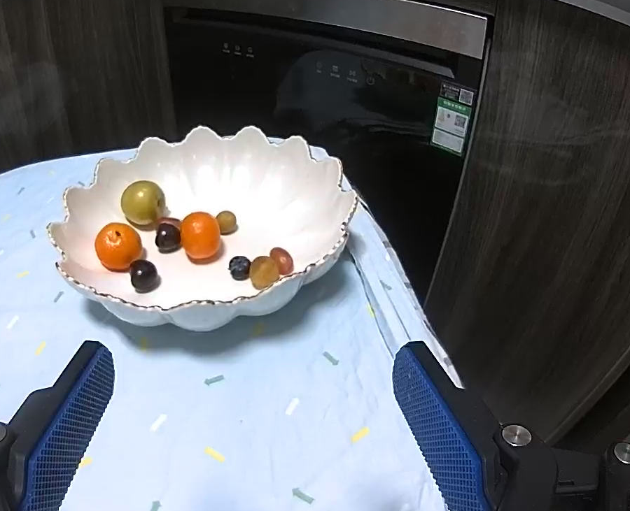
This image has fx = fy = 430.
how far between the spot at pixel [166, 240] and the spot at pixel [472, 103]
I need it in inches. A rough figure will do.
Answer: Approximately 15 in.
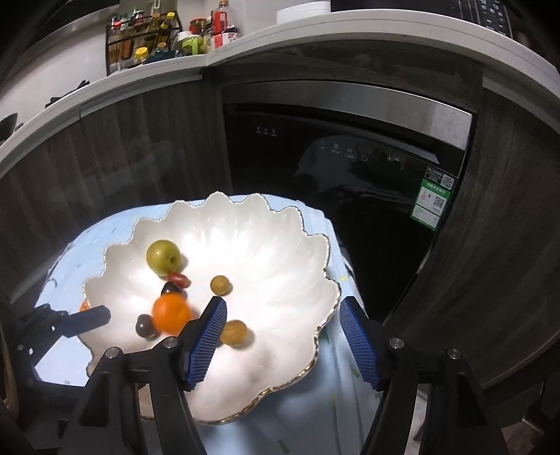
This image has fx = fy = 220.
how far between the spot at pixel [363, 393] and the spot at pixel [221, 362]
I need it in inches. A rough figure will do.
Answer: Approximately 5 in.
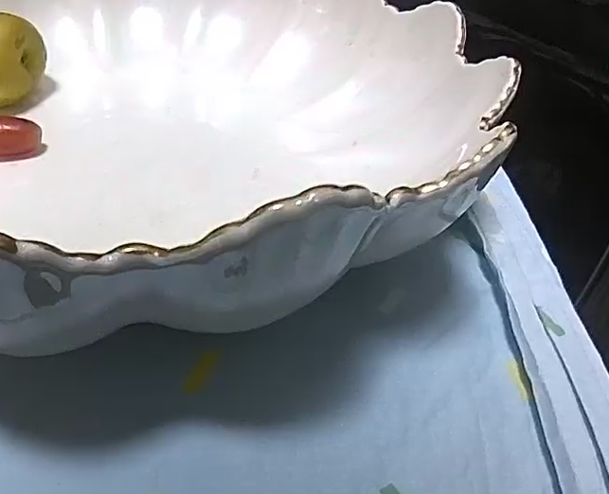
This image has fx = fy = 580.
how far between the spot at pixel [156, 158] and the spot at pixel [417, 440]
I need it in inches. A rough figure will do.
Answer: Approximately 6 in.
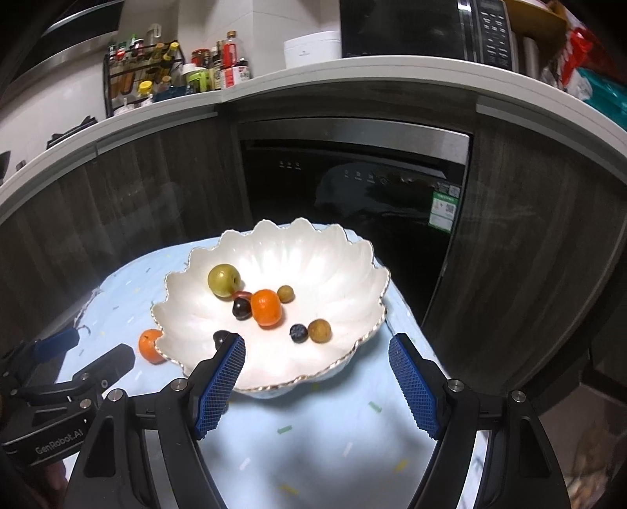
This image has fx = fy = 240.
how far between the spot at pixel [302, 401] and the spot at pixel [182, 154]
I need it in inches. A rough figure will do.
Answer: Approximately 25 in.
